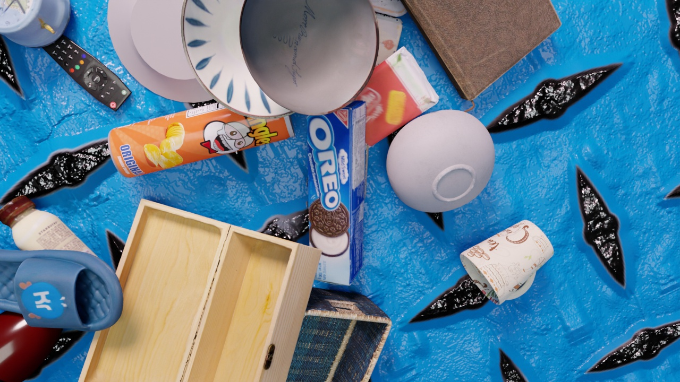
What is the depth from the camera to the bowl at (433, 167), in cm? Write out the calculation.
Edge pixels: (386, 160), (494, 160)
Physical size across the line of sight ≈ 13.1 cm
Apparent size = 494 − 386 = 108 px
Focal length ≈ 490 px
Distance from the camera = focal length × physical size / apparent size = 490 × 13.1 / 108 = 59.4 cm
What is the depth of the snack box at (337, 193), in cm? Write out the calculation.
Edge pixels: (340, 109), (339, 285)
Physical size across the line of sight ≈ 21.7 cm
Apparent size = √((340 − 339)² + (285 − 109)²) = 176 px
Distance from the camera = focal length × physical size / apparent size = 490 × 21.7 / 176 = 60.4 cm
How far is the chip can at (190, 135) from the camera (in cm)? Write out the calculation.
Edge pixels: (112, 158), (288, 116)
Physical size across the line of sight ≈ 22.1 cm
Apparent size = √((288 − 112)² + (158 − 116)²) = 181 px
Distance from the camera = focal length × physical size / apparent size = 490 × 22.1 / 181 = 59.8 cm
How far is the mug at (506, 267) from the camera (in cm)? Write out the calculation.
Edge pixels: (474, 283), (551, 243)
Physical size across the line of sight ≈ 11.6 cm
Apparent size = √((551 − 474)² + (283 − 243)²) = 87 px
Distance from the camera = focal length × physical size / apparent size = 490 × 11.6 / 87 = 65.3 cm
